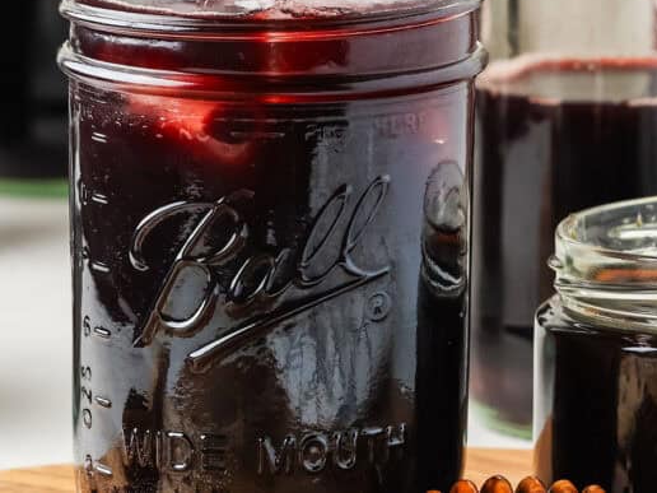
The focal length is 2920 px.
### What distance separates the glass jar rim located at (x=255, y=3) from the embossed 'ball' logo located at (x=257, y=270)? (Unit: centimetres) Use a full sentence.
The embossed 'ball' logo located at (x=257, y=270) lies at a distance from the glass jar rim located at (x=255, y=3) of about 5.4 centimeters.

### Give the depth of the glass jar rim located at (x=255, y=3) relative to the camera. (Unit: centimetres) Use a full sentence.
Measured from the camera, the glass jar rim located at (x=255, y=3) is 58.0 centimeters away.

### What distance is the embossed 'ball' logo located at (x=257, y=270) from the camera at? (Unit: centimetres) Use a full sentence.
The range from the camera to the embossed 'ball' logo located at (x=257, y=270) is 59.0 centimeters.

